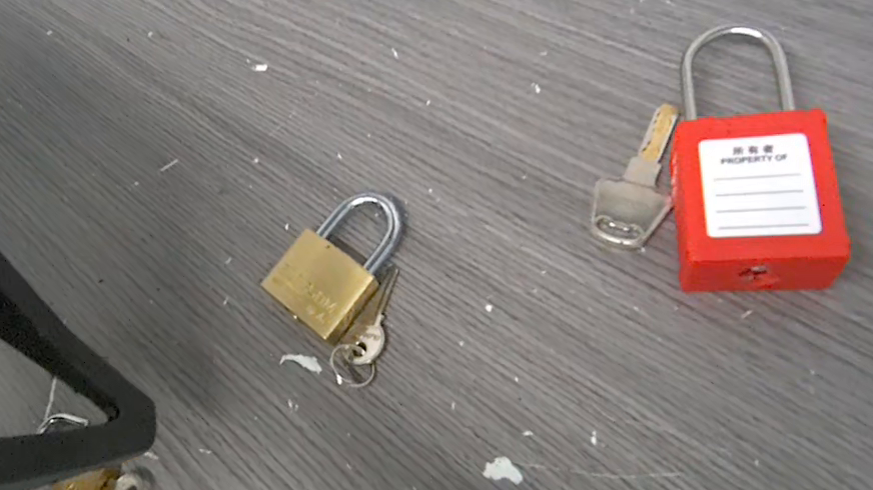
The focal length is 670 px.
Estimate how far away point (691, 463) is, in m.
0.18
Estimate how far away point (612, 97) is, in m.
0.24
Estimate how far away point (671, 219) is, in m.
0.21
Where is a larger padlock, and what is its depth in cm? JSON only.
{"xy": [757, 194], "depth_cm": 18.7}
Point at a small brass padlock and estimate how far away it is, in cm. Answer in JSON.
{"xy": [316, 281], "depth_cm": 23.4}
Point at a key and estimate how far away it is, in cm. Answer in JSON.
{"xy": [631, 206], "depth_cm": 21.6}
